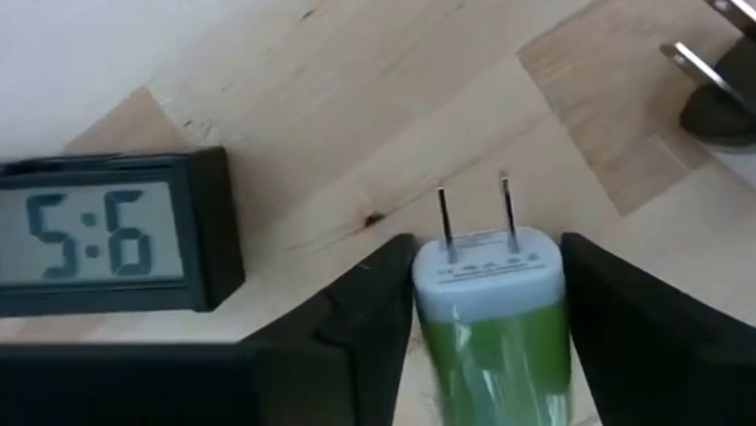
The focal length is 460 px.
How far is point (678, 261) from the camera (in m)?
0.109
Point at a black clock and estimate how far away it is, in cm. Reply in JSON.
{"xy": [100, 233], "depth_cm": 9.7}
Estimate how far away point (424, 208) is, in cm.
10.8
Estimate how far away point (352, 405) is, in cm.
6.1
